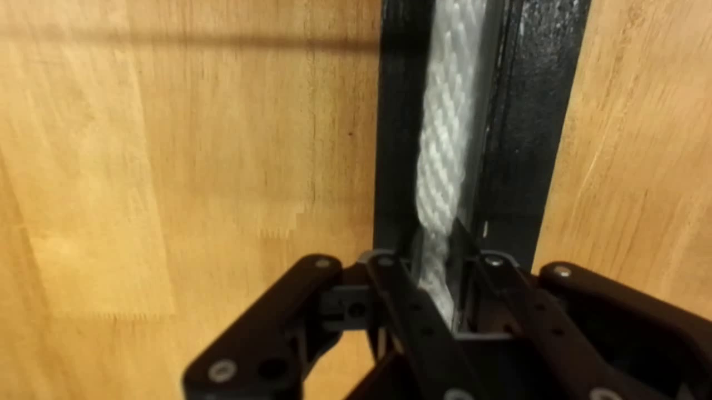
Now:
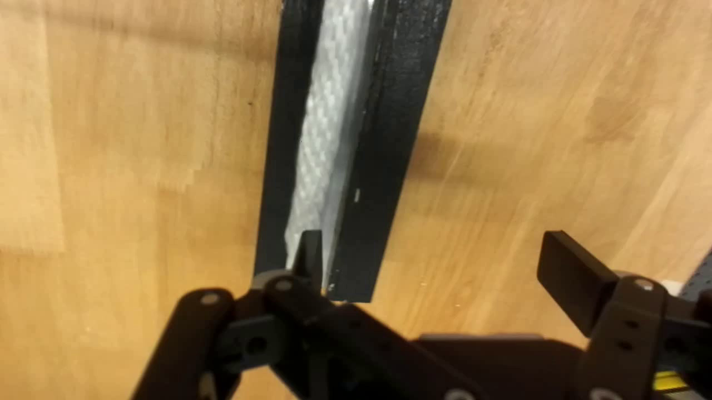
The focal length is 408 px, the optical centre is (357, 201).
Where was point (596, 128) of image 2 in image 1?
out of view
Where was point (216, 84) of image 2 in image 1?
[312, 119]
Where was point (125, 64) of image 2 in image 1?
[219, 112]
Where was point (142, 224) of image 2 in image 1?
[248, 276]
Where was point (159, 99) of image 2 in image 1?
[256, 143]
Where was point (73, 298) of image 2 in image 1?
[186, 359]
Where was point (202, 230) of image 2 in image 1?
hidden
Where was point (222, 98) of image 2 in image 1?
[320, 133]
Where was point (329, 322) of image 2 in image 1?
on the gripper
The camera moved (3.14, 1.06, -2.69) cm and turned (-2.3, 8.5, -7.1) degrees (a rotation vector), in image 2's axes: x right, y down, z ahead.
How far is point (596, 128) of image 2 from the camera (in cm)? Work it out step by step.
Same point in image 1: out of view, so can't triangulate
Depth ≈ 25.7 cm
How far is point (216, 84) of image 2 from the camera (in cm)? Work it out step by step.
Same point in image 1: (312, 119)
Lens distortion: small
Corrected for the turn = (312, 119) rotated by (2.3, -8.5, 7.1) degrees = (261, 90)
Parallax in x = 261 − 216 = 45 px
Pixels from centre = 261 − 357 = -96 px
Depth = (focal length × move right − pixels from centre × move ahead) / parallax = (408 × 3.14 − (-96) × (-2.69)) / 45 = (1281.12 − 258.24) / 45 = 1022.88 / 45 = 22.7 cm
